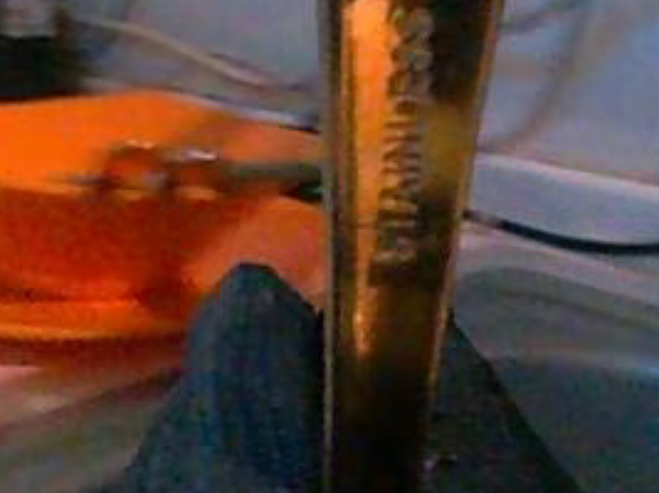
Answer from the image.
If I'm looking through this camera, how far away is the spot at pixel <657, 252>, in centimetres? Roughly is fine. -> 45 cm.
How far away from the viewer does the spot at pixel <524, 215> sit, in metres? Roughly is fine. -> 0.49 m.
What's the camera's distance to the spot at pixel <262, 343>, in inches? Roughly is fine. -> 3 in.
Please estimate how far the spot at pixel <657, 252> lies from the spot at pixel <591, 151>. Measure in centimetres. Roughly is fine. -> 6 cm.
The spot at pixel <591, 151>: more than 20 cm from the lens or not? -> Yep.
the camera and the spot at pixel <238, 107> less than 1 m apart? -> Yep.
